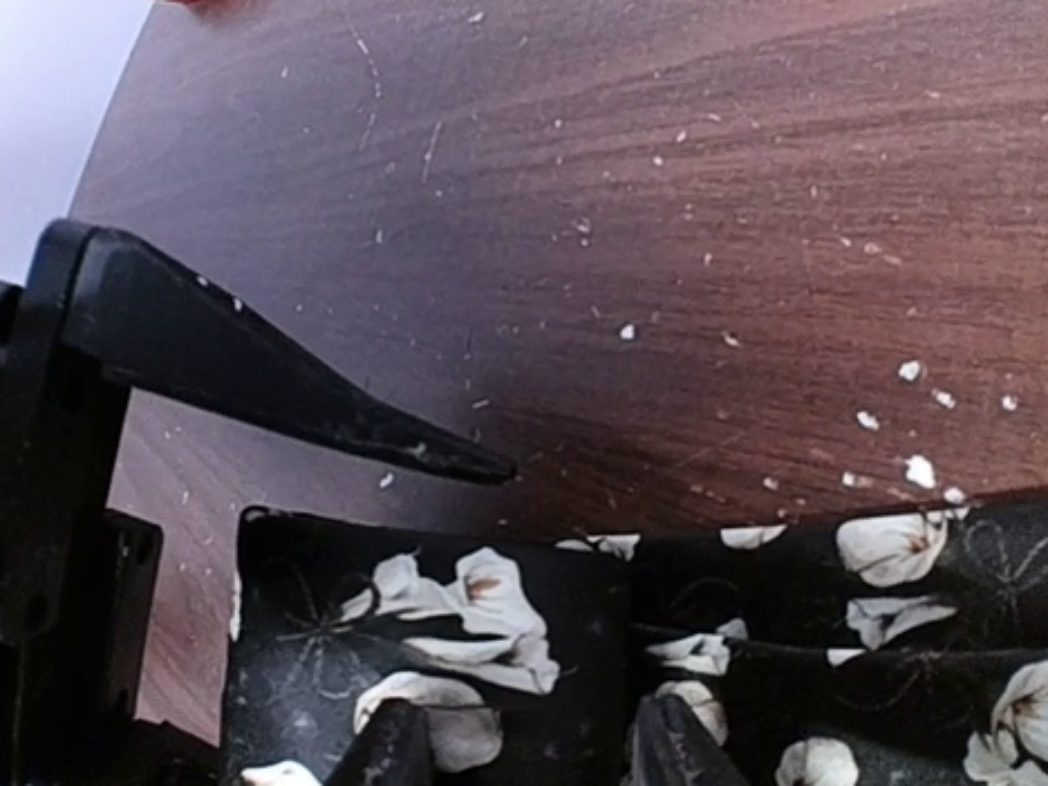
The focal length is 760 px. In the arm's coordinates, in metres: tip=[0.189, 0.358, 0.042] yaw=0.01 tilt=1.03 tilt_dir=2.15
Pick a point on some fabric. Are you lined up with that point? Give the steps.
Fabric: at (952, 686)
Spot straight below the gripper: (530, 733)
Error right in the picture ≈ 0.050 m
Error up in the picture ≈ 0.001 m
Picture right, in the arm's axes = (cos(yaw), sin(yaw)) = (cos(0.01), sin(0.01)) = (1.000, 0.010)
Picture up, in the arm's axes = (-sin(yaw), cos(yaw)) = (-0.010, 1.000)
Move = error right × picture right + error up × picture up = 0.050 × (1.000, 0.010) + 0.001 × (-0.010, 1.000) = (0.050, 0.002) m
Goal = tip + move = (0.189, 0.358) + (0.050, 0.002) = (0.239, 0.360) m
Length of the move = √(0.050² + 0.002²) = 0.050 m
Lined up (within 0.02 m)? 0.050 ≥ 0.02, so no
